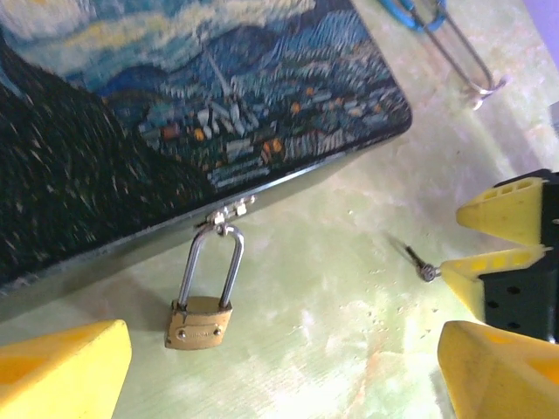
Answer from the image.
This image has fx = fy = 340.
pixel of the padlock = [199, 321]
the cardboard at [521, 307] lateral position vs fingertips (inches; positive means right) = Cardboard not visible.
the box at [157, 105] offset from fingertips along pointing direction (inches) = 2
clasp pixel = [225, 209]
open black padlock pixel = Can't see any open black padlock.
